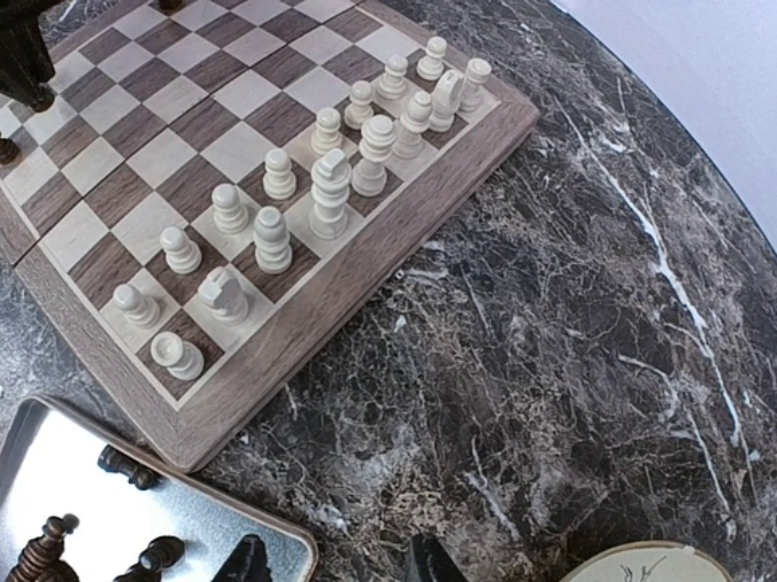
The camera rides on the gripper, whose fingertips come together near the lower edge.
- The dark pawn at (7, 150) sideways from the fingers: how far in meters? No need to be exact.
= left by 0.20
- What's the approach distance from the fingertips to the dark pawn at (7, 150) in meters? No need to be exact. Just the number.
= 0.17
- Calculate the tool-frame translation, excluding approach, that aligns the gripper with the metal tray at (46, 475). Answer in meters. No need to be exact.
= left by 0.15 and down by 0.07
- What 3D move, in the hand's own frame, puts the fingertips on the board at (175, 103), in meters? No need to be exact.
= left by 0.09, up by 0.10 and forward by 0.20
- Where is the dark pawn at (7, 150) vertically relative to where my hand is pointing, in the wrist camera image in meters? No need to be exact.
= up by 0.09
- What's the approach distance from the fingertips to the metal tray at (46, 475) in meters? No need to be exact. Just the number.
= 0.08
